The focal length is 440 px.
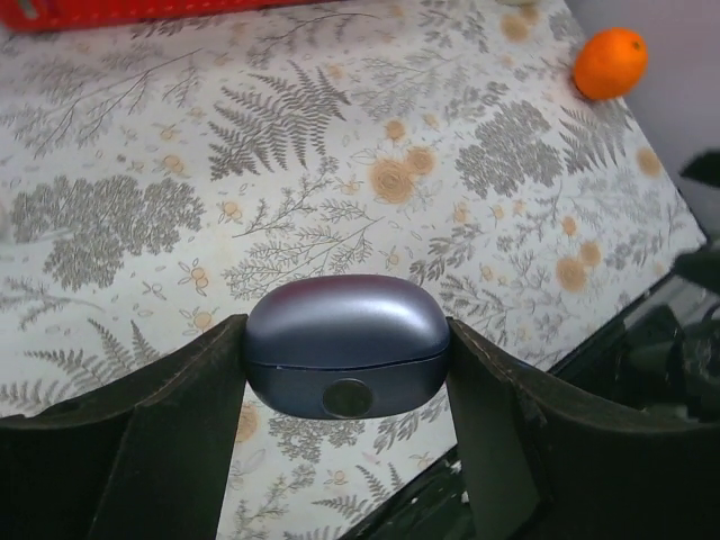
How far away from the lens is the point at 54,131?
33.4cm

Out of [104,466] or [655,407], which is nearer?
[104,466]

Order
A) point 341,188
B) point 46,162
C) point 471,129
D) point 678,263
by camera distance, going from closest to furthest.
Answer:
point 678,263, point 46,162, point 341,188, point 471,129

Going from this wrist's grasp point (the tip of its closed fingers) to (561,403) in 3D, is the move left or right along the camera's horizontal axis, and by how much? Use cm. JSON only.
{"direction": "right", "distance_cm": 3.9}

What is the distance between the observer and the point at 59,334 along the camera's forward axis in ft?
1.00

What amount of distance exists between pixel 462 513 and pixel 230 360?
33.4cm

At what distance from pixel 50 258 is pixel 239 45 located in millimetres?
245

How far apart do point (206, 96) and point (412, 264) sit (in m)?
0.23

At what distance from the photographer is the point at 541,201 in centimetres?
47.9

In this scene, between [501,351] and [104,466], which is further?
[501,351]

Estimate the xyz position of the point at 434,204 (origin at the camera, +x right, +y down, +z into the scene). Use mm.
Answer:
(82, -68, 432)

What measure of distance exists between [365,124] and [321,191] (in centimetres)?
8.8

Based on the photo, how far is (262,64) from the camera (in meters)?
0.41

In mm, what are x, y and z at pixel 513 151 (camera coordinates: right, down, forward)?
(178, -135, 482)

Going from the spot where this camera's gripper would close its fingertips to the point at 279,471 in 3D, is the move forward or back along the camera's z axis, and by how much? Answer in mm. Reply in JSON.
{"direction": "forward", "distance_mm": 182}

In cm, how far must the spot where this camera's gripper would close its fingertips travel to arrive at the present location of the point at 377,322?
3.0

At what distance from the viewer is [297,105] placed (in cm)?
40.7

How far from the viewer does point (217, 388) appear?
0.11 meters

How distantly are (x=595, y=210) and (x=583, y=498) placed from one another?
51.8 cm

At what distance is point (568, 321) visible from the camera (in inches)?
17.90

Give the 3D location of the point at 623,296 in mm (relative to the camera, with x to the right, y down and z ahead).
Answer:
(305, 25, 488)

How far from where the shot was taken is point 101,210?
0.33 m

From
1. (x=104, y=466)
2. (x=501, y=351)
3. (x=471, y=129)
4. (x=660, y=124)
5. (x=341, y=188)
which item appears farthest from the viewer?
(x=660, y=124)

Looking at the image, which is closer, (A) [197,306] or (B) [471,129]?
(A) [197,306]

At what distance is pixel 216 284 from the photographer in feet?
1.14

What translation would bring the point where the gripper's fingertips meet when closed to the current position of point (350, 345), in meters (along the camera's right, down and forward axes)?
(0.001, 0.002, -0.028)

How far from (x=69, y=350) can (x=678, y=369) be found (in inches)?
19.88
